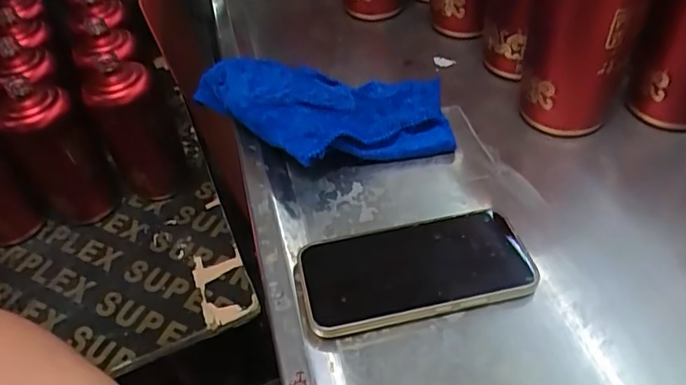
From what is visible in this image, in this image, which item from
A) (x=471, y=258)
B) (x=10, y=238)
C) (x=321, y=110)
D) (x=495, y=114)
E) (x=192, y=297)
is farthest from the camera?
(x=10, y=238)

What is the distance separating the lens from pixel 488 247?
0.384 metres

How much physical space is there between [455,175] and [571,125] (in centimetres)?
11.2

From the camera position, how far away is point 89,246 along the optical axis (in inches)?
24.36

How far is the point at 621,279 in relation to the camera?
37.8cm

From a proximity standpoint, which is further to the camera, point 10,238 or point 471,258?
point 10,238

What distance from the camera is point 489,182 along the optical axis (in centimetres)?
44.7

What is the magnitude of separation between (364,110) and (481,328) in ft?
0.688

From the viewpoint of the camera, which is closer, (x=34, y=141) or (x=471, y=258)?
(x=471, y=258)

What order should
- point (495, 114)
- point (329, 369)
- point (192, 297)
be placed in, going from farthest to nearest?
1. point (192, 297)
2. point (495, 114)
3. point (329, 369)

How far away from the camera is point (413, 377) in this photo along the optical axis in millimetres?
330

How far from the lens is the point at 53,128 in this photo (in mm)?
566

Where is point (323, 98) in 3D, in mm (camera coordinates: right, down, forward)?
(-17, -83, 471)

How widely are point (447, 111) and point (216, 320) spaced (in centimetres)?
31.1

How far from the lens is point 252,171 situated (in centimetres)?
45.7

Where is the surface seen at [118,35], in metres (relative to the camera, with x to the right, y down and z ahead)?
(-0.251, -0.176, 0.602)

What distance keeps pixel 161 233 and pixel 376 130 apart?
0.311 m

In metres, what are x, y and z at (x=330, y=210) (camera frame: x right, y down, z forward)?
(-0.010, 0.015, 0.432)

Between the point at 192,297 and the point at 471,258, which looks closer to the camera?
the point at 471,258

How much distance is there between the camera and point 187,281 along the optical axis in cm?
58.3

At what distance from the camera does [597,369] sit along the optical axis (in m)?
0.328

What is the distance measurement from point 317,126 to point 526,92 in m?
0.195

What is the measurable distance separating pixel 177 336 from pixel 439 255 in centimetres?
30.2
